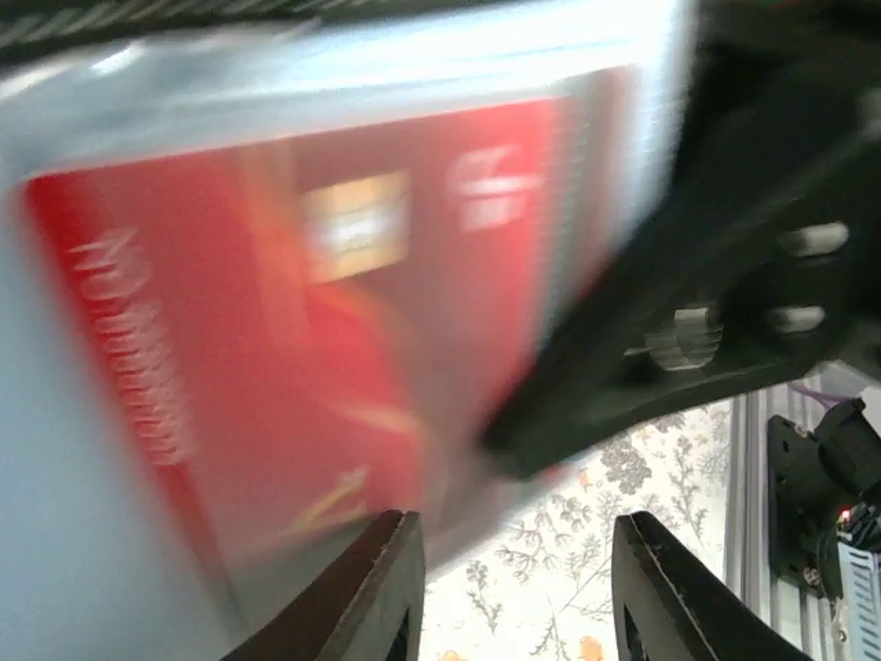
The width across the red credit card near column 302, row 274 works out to 5.6 centimeters.
